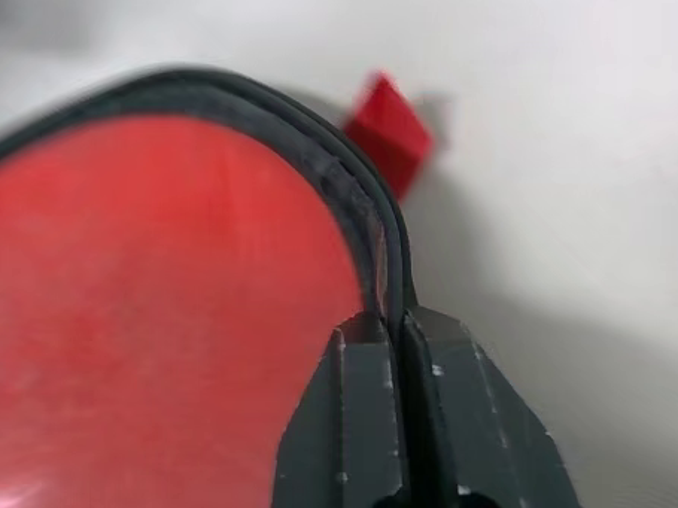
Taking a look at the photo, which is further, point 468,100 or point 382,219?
point 468,100

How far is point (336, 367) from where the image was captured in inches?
2.91

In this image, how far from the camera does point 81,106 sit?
163 millimetres

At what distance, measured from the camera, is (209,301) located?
0.127 metres

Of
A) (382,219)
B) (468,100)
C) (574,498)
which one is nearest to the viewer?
(574,498)

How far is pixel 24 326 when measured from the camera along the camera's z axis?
0.467ft

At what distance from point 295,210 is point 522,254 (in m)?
0.047

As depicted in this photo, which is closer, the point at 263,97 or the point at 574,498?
the point at 574,498

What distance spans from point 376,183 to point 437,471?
56 millimetres

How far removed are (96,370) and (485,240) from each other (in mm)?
92

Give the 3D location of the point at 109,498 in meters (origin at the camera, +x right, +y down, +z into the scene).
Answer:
(-0.047, 0.051, 0.118)

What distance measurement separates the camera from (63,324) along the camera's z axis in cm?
13.9

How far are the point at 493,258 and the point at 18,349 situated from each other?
11.5cm

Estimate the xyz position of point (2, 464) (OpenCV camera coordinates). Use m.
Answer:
(-0.078, 0.048, 0.131)

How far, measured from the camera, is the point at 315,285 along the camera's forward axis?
114mm

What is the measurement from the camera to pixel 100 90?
6.35 inches

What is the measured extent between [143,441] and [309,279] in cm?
4.9

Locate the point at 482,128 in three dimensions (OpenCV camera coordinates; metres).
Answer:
(0.033, -0.029, 0.138)

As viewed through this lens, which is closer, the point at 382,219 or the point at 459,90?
the point at 382,219

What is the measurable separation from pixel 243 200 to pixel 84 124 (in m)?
0.063

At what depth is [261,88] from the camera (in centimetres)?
13.6

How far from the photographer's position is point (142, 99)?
155mm

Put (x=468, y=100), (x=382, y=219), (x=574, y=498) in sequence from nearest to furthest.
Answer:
(x=574, y=498) < (x=382, y=219) < (x=468, y=100)
